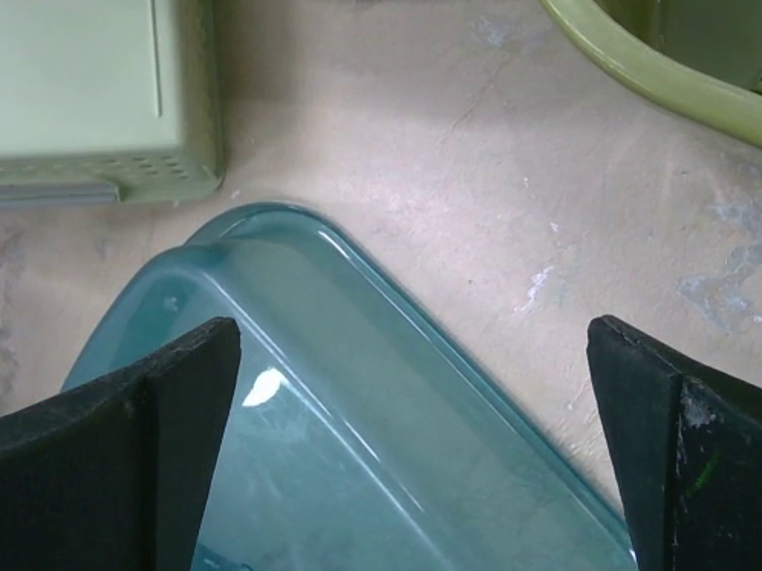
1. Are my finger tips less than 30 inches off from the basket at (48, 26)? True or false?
True.
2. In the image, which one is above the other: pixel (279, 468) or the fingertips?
The fingertips.
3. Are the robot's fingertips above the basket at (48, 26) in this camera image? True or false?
False.
